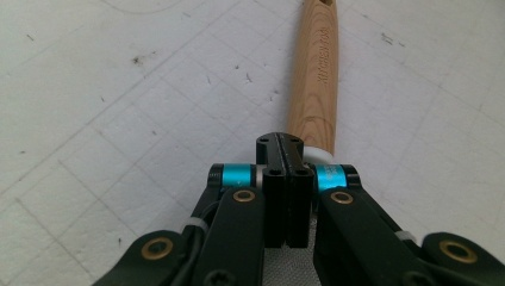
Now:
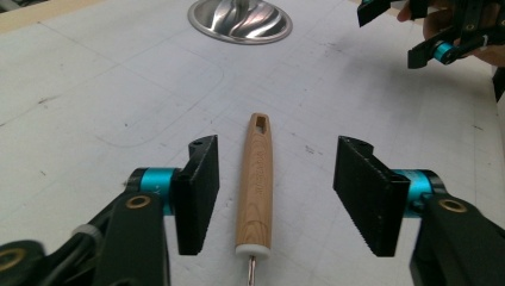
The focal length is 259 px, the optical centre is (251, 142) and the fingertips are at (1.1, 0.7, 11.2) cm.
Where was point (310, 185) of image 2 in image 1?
[385, 84]
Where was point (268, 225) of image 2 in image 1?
[333, 126]
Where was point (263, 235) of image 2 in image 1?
[327, 137]
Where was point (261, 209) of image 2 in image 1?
[325, 102]
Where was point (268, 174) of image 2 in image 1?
[334, 60]
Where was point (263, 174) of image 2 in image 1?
[329, 58]
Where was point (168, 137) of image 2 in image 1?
[193, 6]
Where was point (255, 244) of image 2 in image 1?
[315, 148]
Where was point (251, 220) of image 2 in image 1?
[311, 116]
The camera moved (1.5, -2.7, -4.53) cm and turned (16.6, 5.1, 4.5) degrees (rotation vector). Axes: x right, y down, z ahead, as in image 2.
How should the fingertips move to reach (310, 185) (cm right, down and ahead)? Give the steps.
Match in image 1: (385, 84)
Lens distortion: small
With the camera's turn undone = (385, 84) rotated by (-16.6, -5.1, -4.5) degrees = (352, 152)
Parallax in x = 352 - 310 = 42 px
Pixels from centre = 352 - 251 = 101 px
Depth = (focal length * move right - pixels from centre * move ahead) / parallax = (259 * 1.5 - 101 * (-4.53)) / 42 = (388.5 - (-457.53)) / 42 = 846.03 / 42 = 20.1 cm
Right of the camera = (x - centre x) * depth / focal length = (310 - 251) * 20.1 / 259 = 4.6 cm
Down from the camera = (y - centre y) * depth / focal length = (185 - 142) * 20.1 / 259 = 3.3 cm
From the fingertips = (right, down, depth) - fingertips = (4.6, 3.3, 20.1) - (1.1, 0.7, 11.2) = (3.5, 2.6, 8.9) cm
If I closed now, would that point be between the fingertips? no
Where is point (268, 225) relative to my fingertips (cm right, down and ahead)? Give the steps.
Match in image 1: (333, 126)
Lens distortion: small
With the camera's turn undone = (333, 126) rotated by (-16.6, -5.1, -4.5) degrees = (311, 196)
Parallax in x = 311 - 268 = 43 px
Pixels from centre = 311 - 251 = 60 px
Depth = (focal length * move right - pixels from centre * move ahead) / parallax = (259 * 1.5 - 60 * (-4.53)) / 43 = (388.5 - (-271.8)) / 43 = 660.3 / 43 = 15.4 cm
Right of the camera = (x - centre x) * depth / focal length = (268 - 251) * 15.4 / 259 = 1.0 cm
Down from the camera = (y - centre y) * depth / focal length = (225 - 142) * 15.4 / 259 = 4.9 cm
From the fingertips = (right, down, depth) - fingertips = (1.0, 4.9, 15.4) - (1.1, 0.7, 11.2) = (-0.1, 4.2, 4.2) cm
If I closed now, would that point be between the fingertips? no
